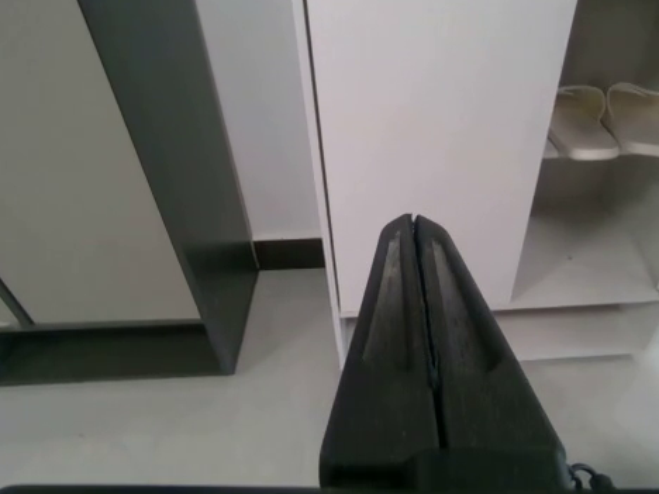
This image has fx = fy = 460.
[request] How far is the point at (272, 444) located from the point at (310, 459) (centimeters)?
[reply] 6.7 cm
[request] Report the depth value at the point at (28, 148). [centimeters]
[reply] 56.8 cm
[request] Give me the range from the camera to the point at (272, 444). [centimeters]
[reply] 74.1 cm
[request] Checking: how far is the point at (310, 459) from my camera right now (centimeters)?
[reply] 71.5 cm
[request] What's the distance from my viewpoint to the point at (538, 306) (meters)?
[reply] 0.707 m
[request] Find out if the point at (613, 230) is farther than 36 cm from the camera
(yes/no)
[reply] Yes
